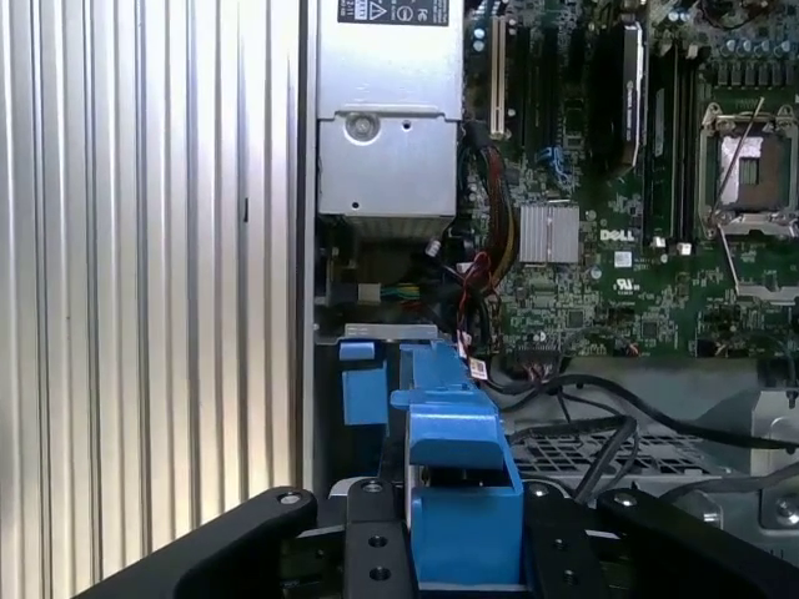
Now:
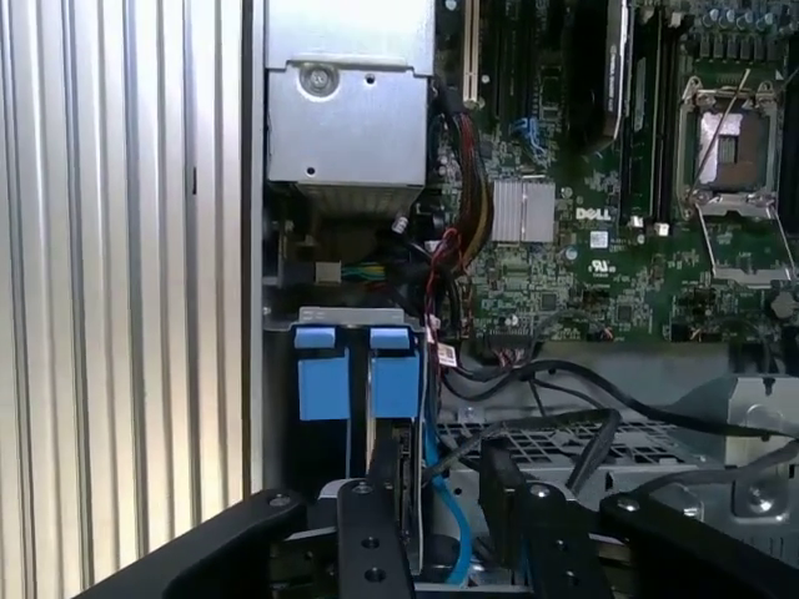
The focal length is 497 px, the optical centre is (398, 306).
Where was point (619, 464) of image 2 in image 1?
[645, 474]
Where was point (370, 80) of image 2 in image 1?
[406, 126]
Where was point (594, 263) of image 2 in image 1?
[619, 282]
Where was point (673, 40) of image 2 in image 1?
[691, 69]
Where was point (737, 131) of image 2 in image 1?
[757, 153]
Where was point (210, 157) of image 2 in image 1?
[260, 189]
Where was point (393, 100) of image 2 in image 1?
[427, 142]
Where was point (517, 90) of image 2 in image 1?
[542, 121]
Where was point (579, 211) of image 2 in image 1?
[603, 233]
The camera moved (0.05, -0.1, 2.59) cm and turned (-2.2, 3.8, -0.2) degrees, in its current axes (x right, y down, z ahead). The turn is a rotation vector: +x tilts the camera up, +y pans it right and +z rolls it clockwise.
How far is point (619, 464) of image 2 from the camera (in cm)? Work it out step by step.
In image 1: (645, 474)
Lens distortion: small
With the camera's turn undone = (645, 474) rotated by (2.2, -3.8, 0.2) degrees = (602, 449)
Shift in x = 602 − 619 = -17 px
Pixels from centre = 602 − 398 = 204 px
Depth = (focal length × move right − pixels from centre × move ahead) / shift = (497 × 0.05 − 204 × 2.59) / (-17) = (24.85 − 528.36) / (-17) = -503.51 / (-17) = 29.6 cm
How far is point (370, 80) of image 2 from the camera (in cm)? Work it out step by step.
In image 1: (406, 126)
Lens distortion: small
With the camera's turn undone = (406, 126) rotated by (2.2, -3.8, 0.2) degrees = (374, 104)
Shift in y = 104 − 80 = 24 px
Pixels from centre = 104 − 306 = -202 px
Depth = (focal length × move down − pixels from centre × move ahead) / shift = (497 × (-0.1) − (-202) × 2.59) / 24 = (-49.7 − (-523.18)) / 24 = 473.48 / 24 = 19.7 cm
